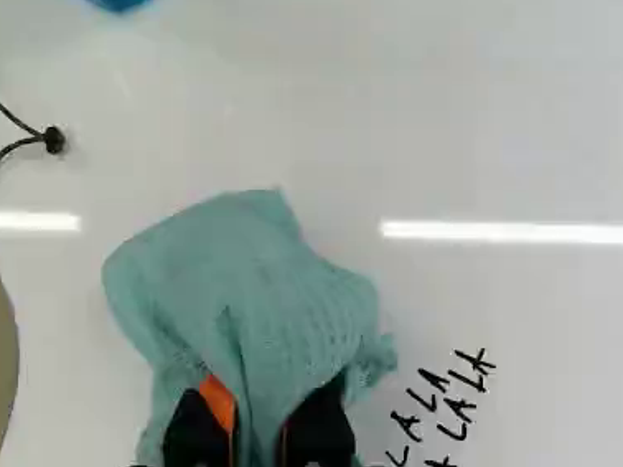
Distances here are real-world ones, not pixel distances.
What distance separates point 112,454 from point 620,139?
42.1cm

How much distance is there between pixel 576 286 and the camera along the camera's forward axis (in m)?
0.290

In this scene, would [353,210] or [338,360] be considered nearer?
[338,360]

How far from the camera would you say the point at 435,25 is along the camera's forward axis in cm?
36.1

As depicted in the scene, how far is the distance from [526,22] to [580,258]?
0.197 meters

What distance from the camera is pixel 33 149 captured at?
27.8 cm

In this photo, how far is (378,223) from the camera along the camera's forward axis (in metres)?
0.290

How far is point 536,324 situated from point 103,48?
1.227 ft

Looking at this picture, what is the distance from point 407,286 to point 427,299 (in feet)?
0.051

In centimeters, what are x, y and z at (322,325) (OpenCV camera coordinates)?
(0.4, 3.3, 14.0)

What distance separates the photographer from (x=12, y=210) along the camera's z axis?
25.9cm

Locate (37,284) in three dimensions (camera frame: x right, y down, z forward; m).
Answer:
(-0.184, 0.032, 0.241)

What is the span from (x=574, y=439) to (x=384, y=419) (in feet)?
0.390

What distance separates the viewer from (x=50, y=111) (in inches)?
11.49

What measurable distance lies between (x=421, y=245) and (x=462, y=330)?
6.3 cm

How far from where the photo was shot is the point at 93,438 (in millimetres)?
208

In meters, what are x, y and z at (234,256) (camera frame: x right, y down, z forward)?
(-0.030, 0.009, 0.151)

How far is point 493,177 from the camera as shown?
315mm

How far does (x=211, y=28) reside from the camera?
13.24 inches

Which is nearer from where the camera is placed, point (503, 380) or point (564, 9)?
point (503, 380)

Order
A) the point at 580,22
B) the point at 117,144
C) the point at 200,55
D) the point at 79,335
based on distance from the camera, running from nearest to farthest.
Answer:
the point at 79,335
the point at 117,144
the point at 200,55
the point at 580,22

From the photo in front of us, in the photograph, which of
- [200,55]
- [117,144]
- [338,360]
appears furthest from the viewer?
[200,55]

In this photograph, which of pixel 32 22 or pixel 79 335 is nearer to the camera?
pixel 79 335
